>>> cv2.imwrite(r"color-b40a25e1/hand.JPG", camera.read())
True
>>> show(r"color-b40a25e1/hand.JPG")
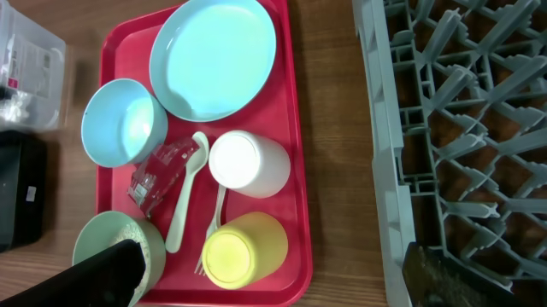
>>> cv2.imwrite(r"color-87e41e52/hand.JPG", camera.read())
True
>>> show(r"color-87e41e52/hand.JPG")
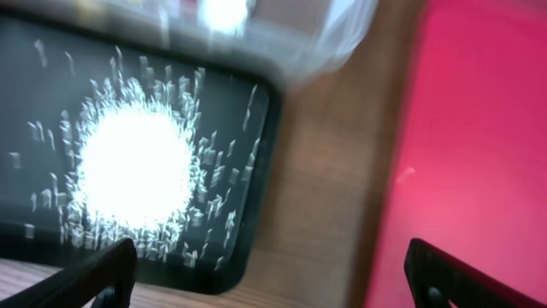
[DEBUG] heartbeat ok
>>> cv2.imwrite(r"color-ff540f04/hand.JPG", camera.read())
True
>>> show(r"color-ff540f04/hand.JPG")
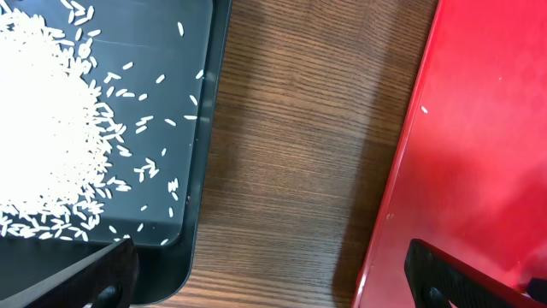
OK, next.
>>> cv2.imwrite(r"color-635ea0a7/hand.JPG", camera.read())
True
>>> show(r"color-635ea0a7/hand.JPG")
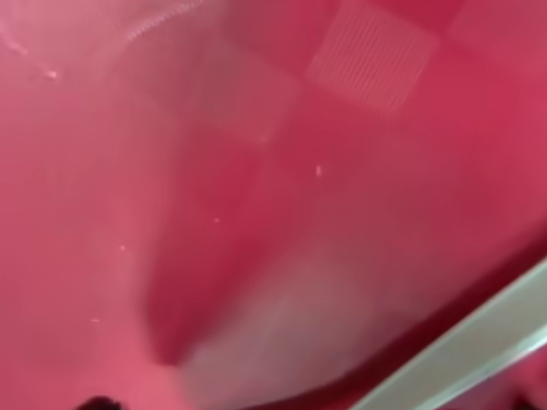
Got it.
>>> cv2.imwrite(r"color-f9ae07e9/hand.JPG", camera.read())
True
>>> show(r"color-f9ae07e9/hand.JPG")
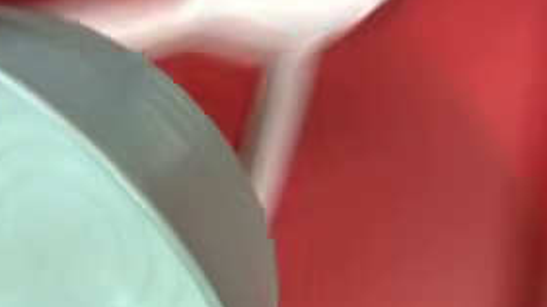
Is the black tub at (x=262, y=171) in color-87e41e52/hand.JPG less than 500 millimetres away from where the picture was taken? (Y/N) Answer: Y
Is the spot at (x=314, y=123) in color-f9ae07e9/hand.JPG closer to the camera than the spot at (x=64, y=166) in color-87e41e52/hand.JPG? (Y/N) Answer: Y
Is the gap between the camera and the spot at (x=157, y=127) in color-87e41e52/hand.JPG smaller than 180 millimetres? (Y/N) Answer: N
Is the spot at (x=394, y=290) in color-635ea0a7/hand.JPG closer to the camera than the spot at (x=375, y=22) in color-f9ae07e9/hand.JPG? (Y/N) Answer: Y
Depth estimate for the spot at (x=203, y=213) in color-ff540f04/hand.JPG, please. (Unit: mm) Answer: ~185 millimetres
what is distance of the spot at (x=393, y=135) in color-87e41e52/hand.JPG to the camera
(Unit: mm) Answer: ~270 millimetres
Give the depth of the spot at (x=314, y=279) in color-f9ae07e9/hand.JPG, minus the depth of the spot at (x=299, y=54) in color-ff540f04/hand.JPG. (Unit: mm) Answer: 41 millimetres
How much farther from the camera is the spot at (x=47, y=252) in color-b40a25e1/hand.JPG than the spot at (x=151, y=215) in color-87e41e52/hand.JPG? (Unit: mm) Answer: 182 millimetres
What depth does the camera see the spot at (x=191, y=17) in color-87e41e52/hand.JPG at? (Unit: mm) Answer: ~228 millimetres
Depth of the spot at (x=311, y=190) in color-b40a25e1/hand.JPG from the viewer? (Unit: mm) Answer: ~325 millimetres
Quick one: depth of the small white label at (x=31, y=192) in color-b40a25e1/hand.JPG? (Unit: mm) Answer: ~418 millimetres
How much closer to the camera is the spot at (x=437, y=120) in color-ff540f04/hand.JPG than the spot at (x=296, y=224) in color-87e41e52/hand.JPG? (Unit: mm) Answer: 60 millimetres
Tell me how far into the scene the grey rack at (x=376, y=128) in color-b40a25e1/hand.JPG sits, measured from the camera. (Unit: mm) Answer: ~275 millimetres
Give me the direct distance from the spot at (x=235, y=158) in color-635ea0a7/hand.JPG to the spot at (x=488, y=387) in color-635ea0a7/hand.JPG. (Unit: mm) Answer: ~53 millimetres
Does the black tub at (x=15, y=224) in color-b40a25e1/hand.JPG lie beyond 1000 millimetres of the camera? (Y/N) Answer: N
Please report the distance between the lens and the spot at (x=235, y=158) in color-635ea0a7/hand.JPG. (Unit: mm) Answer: ~81 millimetres
